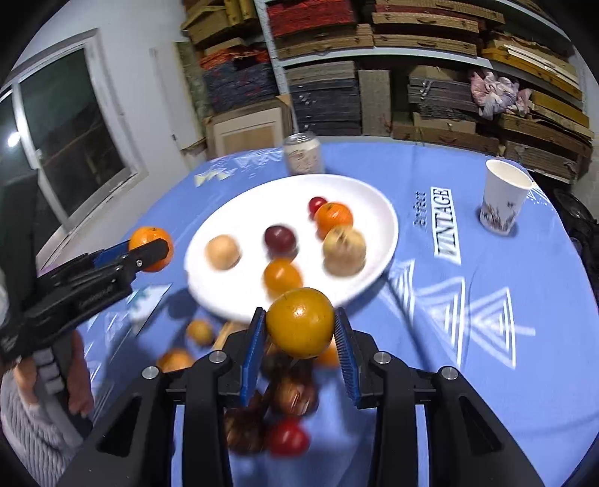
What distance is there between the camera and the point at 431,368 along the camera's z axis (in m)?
0.14

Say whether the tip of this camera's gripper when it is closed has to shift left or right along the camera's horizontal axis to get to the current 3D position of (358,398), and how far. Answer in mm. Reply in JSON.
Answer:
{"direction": "right", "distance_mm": 17}

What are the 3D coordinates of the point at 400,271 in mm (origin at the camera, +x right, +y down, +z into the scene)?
(101, 16, 219)

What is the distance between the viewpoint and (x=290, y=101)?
1.09 m

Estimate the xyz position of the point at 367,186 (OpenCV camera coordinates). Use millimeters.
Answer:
(90, -93, 291)

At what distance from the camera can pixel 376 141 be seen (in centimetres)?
112.8

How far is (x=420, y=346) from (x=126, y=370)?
0.32 m

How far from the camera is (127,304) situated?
0.28m

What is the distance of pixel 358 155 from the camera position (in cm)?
43.6

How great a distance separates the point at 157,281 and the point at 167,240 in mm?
157

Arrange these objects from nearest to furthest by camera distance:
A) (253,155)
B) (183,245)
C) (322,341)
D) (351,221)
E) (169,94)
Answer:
1. (322,341)
2. (351,221)
3. (183,245)
4. (253,155)
5. (169,94)

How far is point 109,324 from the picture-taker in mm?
253

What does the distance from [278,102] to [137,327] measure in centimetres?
127.7

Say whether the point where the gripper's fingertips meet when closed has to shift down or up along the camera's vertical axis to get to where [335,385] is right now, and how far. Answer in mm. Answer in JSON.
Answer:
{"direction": "down", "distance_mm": 66}

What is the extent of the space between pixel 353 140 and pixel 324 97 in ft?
0.99

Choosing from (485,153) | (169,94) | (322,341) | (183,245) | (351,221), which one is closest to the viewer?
(322,341)

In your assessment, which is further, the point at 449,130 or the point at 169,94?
the point at 169,94

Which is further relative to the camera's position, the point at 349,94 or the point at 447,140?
the point at 349,94

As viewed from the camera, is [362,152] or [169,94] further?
[169,94]

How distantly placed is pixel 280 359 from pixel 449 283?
179mm

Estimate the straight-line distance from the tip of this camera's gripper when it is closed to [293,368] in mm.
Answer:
56

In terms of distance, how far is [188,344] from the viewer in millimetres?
213

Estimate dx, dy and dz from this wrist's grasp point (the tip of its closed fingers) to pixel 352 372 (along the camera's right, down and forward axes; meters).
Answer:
(0.016, 0.003, -0.060)

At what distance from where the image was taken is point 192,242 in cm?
27.9

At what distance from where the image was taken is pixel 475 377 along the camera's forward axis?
12.8 centimetres

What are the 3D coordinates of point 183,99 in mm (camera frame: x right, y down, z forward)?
(-788, -1048, 1133)

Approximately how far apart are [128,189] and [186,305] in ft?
4.12
